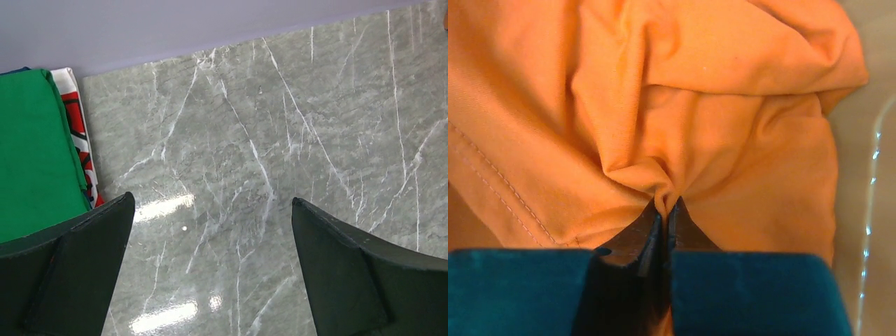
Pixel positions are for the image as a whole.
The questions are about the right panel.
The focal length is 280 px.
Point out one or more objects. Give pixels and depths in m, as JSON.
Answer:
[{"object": "orange-red t-shirt", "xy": [715, 105], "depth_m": 0.141}]

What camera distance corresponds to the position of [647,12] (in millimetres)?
126

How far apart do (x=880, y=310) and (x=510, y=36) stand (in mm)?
240

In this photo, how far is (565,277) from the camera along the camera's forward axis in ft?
0.105

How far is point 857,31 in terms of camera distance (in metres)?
0.134

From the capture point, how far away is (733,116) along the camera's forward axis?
0.464 feet

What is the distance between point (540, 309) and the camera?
1.18 inches

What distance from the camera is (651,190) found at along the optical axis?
135 mm

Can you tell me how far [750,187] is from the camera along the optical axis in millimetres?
149

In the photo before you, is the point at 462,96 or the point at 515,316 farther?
the point at 462,96

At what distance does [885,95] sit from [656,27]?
0.116 m

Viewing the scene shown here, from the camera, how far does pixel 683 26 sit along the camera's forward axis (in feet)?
0.423

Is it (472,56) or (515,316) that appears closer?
(515,316)

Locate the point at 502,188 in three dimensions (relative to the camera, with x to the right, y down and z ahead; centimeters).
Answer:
(-9.0, 1.1, 14.0)

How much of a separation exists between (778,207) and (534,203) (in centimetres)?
13.0

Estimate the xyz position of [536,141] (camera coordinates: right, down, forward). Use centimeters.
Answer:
(-6.9, -1.2, 13.3)

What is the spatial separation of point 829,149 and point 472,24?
195mm
